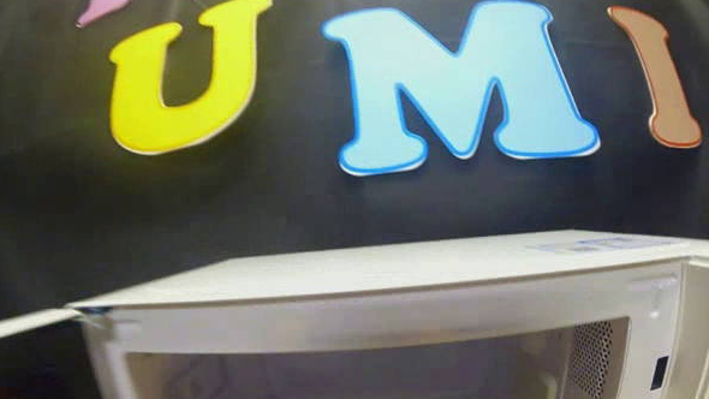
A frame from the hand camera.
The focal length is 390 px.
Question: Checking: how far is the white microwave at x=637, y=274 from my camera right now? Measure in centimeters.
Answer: Somewhere near 14.9 cm.

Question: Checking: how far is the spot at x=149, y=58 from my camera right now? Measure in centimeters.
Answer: Somewhere near 57.7 cm.

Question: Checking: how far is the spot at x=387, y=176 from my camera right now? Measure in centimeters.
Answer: Somewhere near 50.3 cm.

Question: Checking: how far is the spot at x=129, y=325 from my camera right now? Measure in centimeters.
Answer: Somewhere near 15.9 cm.

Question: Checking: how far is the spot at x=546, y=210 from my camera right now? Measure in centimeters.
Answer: Somewhere near 47.1 cm.

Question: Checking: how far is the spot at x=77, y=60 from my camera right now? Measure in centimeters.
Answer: Somewhere near 61.0 cm.

